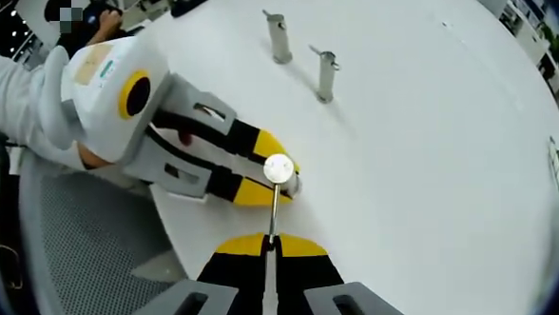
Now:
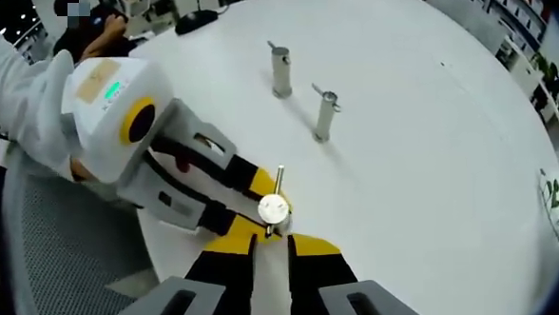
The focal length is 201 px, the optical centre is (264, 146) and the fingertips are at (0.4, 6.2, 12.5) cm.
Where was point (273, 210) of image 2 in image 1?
[278, 169]
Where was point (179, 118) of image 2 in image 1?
[177, 91]
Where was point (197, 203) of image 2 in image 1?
[202, 170]
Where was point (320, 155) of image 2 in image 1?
[324, 114]
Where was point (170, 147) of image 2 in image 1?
[171, 120]
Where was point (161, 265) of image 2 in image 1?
[178, 243]
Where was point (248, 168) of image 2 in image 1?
[250, 131]
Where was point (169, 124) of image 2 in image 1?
[168, 98]
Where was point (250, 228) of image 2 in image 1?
[258, 191]
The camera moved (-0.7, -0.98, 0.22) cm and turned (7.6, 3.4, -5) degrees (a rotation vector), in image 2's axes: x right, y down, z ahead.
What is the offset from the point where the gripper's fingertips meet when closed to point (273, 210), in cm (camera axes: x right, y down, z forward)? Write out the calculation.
Match in image 1: (278, 169)
Lens distortion: too large to triangulate
Estimated depth ≈ 11.9 cm
Right of the camera ≈ 0.5 cm
Down from the camera ≈ 4.0 cm
Offset = (right, down, depth) − fingertips = (0.5, 4.0, 11.9) − (0.4, 6.2, 12.5) = (0.1, -2.2, -0.6) cm
Between the fingers? no
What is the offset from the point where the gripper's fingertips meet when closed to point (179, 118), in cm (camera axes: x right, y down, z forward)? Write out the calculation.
Match in image 1: (177, 91)
Lens distortion: too large to triangulate
Estimated depth ≈ 13.9 cm
Right of the camera ≈ -6.4 cm
Down from the camera ≈ -2.0 cm
Offset = (right, down, depth) − fingertips = (-6.4, -2.0, 13.9) − (0.4, 6.2, 12.5) = (-6.8, -8.2, 1.4) cm
Between the fingers? no
